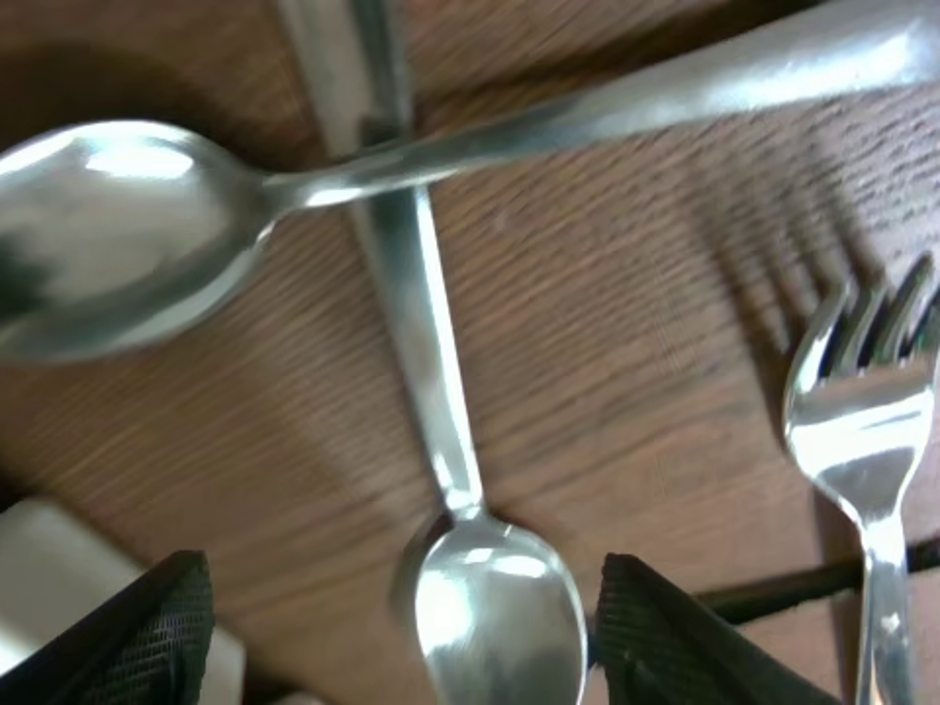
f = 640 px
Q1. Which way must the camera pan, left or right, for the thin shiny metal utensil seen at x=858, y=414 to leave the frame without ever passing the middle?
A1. left

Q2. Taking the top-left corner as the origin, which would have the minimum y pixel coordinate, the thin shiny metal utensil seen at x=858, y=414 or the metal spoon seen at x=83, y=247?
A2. the metal spoon

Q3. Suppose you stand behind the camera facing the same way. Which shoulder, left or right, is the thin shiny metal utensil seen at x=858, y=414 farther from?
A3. left

